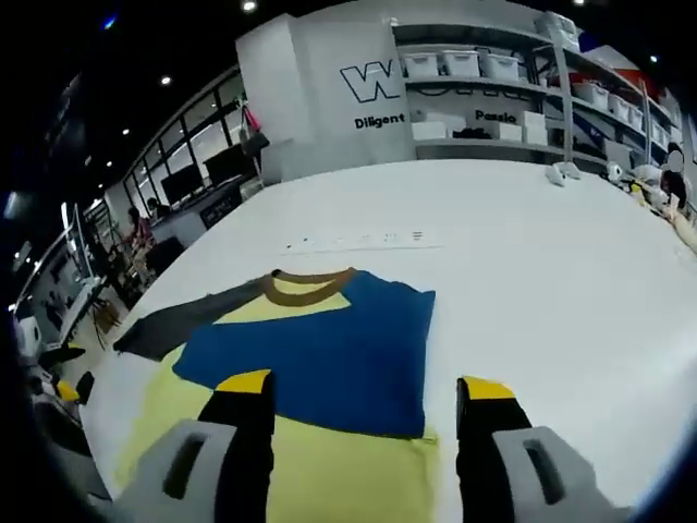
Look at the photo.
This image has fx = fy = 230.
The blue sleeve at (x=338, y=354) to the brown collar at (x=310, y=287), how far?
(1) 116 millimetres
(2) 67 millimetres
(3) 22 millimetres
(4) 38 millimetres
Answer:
(1)
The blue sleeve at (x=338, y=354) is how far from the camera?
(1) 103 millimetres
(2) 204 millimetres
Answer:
(2)
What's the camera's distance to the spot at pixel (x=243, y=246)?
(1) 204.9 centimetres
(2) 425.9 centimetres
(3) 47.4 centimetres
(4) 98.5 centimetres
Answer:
(3)
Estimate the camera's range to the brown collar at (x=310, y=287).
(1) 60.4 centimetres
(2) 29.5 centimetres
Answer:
(2)
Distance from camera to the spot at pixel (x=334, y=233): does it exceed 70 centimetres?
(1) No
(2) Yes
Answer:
(1)
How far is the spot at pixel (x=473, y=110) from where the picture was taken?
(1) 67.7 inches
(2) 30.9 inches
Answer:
(1)
